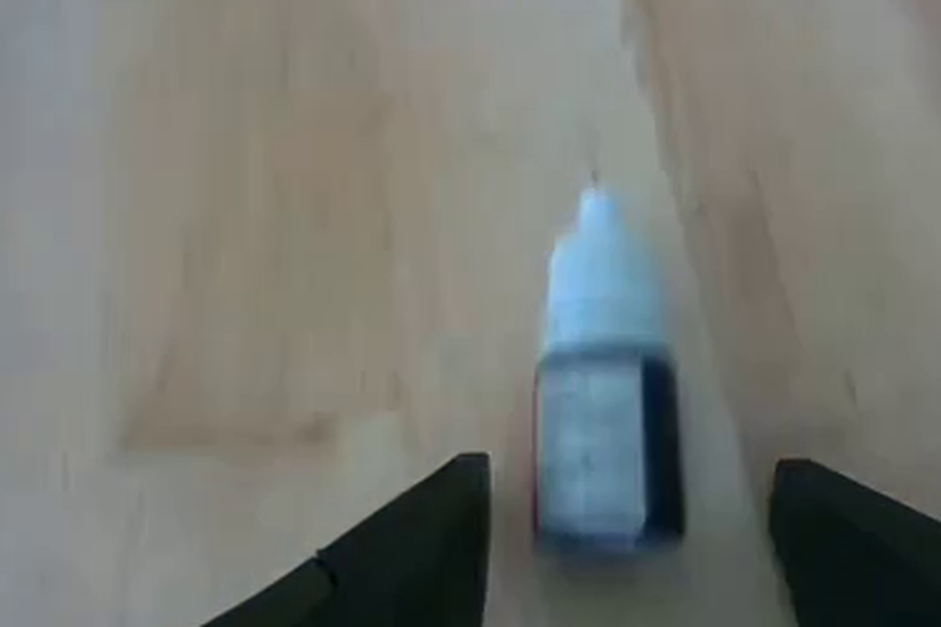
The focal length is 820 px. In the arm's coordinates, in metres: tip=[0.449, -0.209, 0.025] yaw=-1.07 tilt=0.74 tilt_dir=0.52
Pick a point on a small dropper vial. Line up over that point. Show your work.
Small dropper vial: pixel (606, 402)
Where the gripper would land: (637, 490)
Error right in the picture ≈ -0.005 m
Error up in the picture ≈ 0.008 m
Picture right, in the arm's axes = (cos(yaw), sin(yaw)) = (cos(-1.07), sin(-1.07)) = (0.480, -0.877)
Picture up, in the arm's axes = (-sin(yaw), cos(yaw)) = (0.877, 0.480)
Move = error right × picture right + error up × picture up = -0.005 × (0.480, -0.877) + 0.008 × (0.877, 0.480) = (0.005, 0.008) m
New position = tip + move = (0.449, -0.209) + (0.005, 0.008) = (0.454, -0.201) m
Length of the move = √(0.005² + 0.008²) = 0.009 m
Already lined up (within 0.02 m)? 0.009 < 0.02, so yes
